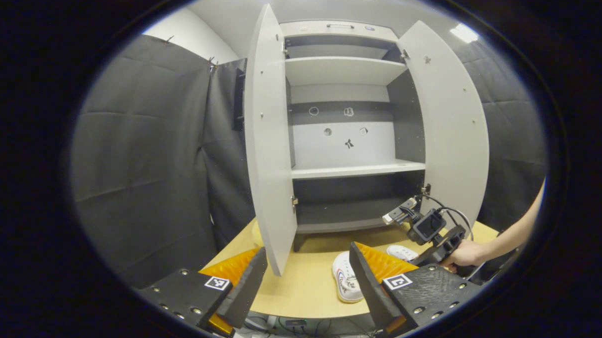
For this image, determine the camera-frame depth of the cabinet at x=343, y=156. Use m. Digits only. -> 0.702
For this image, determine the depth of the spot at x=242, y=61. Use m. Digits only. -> 0.901
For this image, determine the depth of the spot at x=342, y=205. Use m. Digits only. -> 0.654
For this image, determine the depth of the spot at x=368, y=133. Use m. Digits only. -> 0.670
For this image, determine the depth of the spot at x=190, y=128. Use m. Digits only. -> 0.780
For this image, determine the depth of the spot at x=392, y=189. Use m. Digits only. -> 0.719
